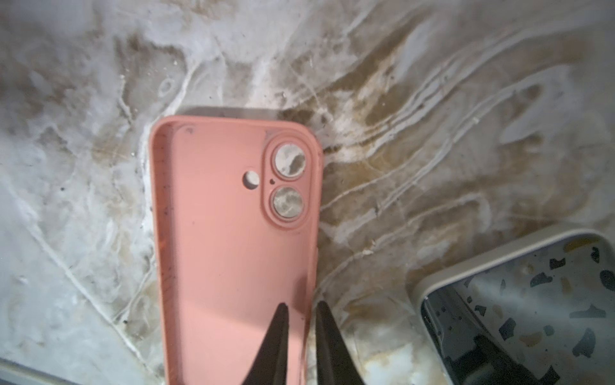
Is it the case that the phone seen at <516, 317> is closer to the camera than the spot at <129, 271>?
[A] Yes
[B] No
[A] Yes
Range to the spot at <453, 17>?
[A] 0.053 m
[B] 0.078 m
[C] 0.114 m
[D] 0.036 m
[B] 0.078 m
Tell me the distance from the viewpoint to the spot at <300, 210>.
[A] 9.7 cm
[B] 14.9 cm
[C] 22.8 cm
[A] 9.7 cm
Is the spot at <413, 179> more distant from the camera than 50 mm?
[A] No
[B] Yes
[B] Yes
